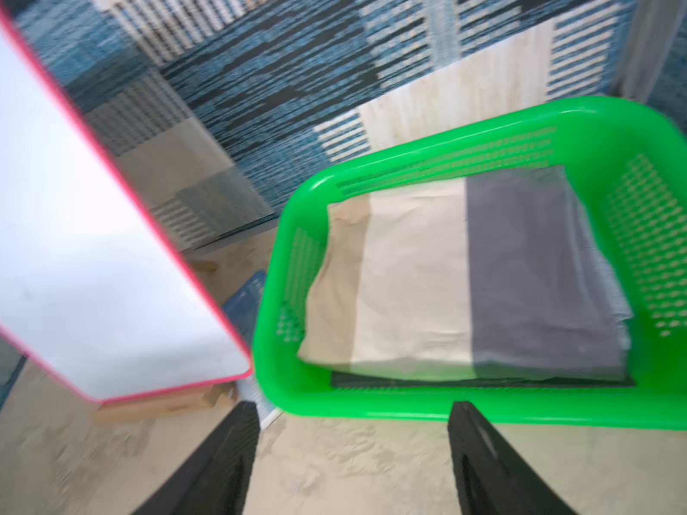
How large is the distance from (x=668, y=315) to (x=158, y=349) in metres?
0.48

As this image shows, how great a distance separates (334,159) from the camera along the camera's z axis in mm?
469

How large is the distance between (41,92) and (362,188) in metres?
0.29

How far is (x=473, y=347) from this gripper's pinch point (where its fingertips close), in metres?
0.18

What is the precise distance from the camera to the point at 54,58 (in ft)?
1.14

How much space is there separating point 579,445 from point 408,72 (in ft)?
1.34

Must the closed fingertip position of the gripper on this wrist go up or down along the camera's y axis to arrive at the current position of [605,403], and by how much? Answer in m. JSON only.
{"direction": "down", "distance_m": 0.031}

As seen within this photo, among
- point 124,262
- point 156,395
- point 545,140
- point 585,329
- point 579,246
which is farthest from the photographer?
point 156,395

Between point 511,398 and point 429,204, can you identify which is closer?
point 511,398

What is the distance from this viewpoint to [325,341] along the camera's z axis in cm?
29.9

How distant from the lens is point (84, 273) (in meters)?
0.28

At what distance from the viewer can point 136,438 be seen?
0.42 meters

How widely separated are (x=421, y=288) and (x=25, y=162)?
34.2 centimetres

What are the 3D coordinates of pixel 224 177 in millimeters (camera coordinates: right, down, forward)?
(-197, -125, 489)

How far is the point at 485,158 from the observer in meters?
0.32

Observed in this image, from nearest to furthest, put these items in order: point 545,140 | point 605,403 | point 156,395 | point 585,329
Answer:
1. point 605,403
2. point 585,329
3. point 545,140
4. point 156,395

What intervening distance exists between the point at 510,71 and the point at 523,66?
0.050 ft

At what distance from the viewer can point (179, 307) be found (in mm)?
289

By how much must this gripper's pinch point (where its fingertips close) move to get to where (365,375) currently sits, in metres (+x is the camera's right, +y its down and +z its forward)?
(0.018, 0.059, 0.192)

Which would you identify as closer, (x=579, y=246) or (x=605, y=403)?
(x=605, y=403)

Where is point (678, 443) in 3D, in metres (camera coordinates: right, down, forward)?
(0.255, 0.132, 0.212)

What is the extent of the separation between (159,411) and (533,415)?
40.0 centimetres

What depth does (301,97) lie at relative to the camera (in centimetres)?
39.2

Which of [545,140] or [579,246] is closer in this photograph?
[579,246]

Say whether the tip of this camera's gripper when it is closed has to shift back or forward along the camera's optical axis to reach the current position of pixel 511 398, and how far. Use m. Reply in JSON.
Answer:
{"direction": "forward", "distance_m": 0.093}

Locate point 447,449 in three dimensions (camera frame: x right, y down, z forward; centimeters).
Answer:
(9.7, 16.6, 26.7)

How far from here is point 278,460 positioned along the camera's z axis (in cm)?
32.7
